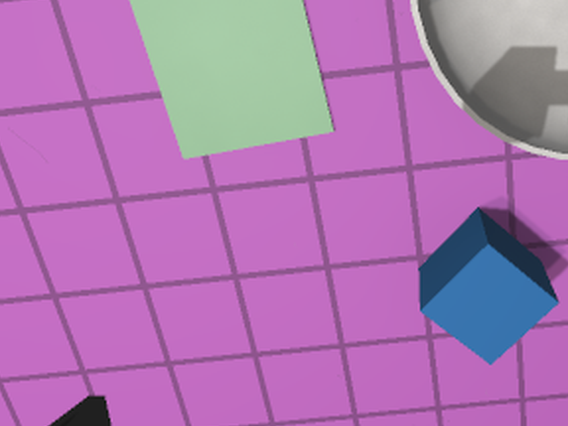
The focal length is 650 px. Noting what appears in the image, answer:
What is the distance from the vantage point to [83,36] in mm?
363

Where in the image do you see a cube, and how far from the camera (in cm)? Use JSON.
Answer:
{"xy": [484, 286], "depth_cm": 31.8}

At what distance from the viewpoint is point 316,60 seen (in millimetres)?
342

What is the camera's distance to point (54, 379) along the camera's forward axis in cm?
45.1

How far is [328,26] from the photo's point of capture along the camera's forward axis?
13.25 inches

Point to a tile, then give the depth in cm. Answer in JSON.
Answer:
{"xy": [235, 62], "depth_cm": 35.0}

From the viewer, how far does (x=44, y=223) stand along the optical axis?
409mm

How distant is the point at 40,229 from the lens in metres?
0.411

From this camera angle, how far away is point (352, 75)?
13.52 inches

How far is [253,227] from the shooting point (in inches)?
15.21

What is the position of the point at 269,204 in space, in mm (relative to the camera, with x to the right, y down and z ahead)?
(-6, -5, 379)
